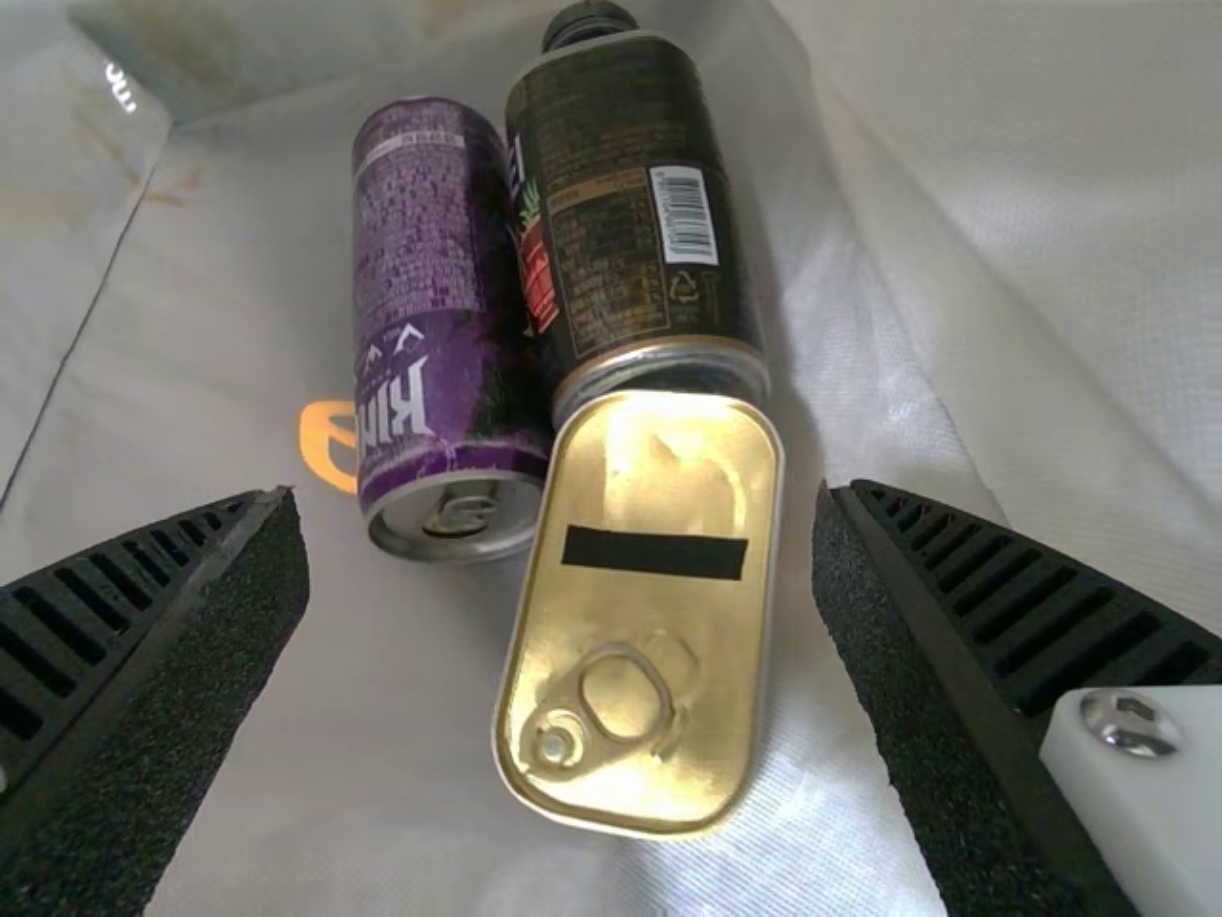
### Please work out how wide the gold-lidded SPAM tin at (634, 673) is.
55 mm

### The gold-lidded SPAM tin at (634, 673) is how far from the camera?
160 mm

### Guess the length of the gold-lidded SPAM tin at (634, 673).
96 mm

